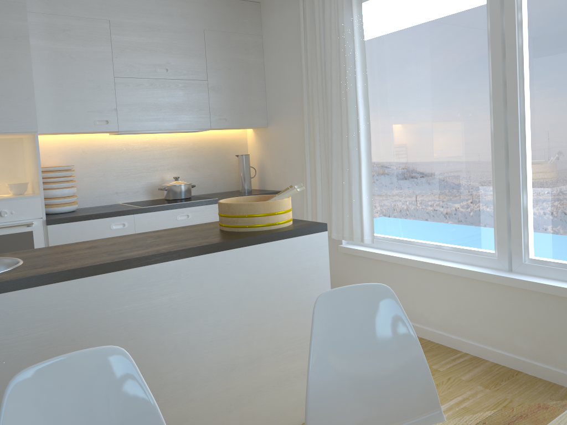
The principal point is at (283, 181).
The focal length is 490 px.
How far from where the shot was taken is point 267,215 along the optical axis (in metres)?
2.34

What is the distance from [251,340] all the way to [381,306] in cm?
87

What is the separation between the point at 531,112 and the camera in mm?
2686

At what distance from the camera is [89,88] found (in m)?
3.68

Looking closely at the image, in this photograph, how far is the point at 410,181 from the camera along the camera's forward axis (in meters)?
3.42

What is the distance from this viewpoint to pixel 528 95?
269 cm

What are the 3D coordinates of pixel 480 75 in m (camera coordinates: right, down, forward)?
(1.17, -0.63, 2.92)

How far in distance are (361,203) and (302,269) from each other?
4.32ft

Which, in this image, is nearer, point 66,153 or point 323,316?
point 323,316

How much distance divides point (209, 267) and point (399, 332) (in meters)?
0.88

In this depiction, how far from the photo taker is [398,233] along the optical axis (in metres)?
3.55

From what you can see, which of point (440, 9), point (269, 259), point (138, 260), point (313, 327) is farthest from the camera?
point (440, 9)

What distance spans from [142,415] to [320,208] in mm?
2879

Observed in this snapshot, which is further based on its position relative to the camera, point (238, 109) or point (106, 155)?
point (238, 109)

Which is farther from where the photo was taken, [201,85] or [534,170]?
[201,85]

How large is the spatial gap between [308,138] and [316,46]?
73 cm

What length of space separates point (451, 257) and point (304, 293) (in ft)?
4.13

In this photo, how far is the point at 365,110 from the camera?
3.53 m

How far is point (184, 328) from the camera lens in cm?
201

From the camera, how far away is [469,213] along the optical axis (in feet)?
10.0

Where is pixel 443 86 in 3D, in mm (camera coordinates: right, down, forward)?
(1021, -607, 3132)

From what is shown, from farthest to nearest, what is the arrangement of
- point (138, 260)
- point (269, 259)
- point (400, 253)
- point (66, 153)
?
1. point (66, 153)
2. point (400, 253)
3. point (269, 259)
4. point (138, 260)

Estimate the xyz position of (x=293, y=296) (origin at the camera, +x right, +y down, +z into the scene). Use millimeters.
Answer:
(49, 549, 2331)
